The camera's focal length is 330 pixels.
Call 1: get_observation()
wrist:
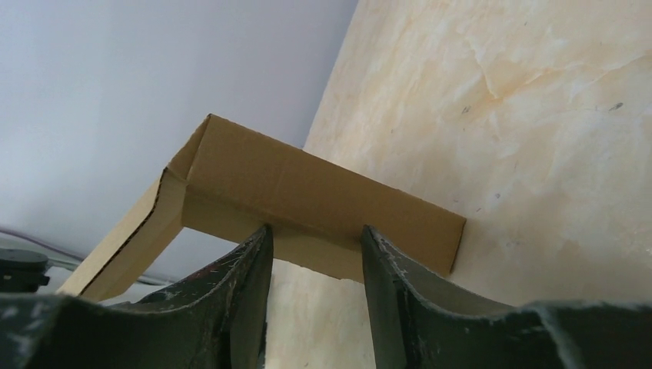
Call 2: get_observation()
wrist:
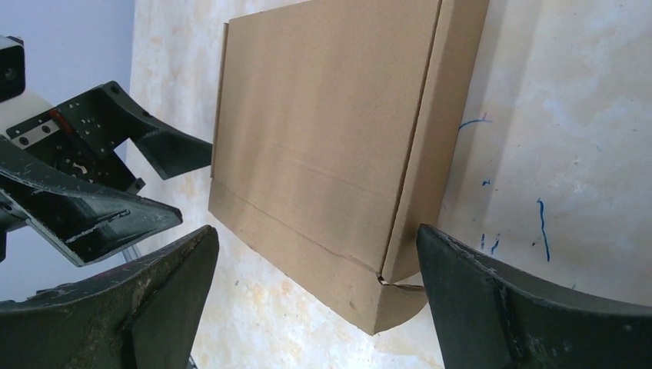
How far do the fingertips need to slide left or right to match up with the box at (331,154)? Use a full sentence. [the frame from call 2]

The arm's lateral step to align the jaws with the box at (331,154) is 0.7cm right.

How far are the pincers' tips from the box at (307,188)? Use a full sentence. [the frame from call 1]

The straight-line distance between the gripper tips and the box at (307,188) is 2.0cm.

